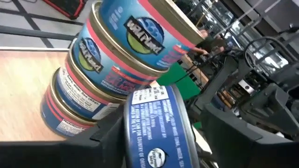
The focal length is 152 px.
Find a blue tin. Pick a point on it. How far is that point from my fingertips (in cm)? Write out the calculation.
Where the fingertips would meet: pixel (165, 111), depth ≈ 11.0 cm
Blue tin: pixel (156, 126), depth ≈ 7.6 cm
Forward = object depth - fingertip depth = 7.6 - 11.0 = -3.4 cm
Right of the fingertips ≈ -0.7 cm
Down from the fingertips ≈ 0.1 cm
Total distance = sqrt(forward^2 + right^2 + down^2) = sqrt((-3.4)^2 + (-0.7)^2 + 0.1^2) = 3.5 cm
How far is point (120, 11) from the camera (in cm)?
9.7
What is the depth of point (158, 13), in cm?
9.2
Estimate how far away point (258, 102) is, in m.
0.28
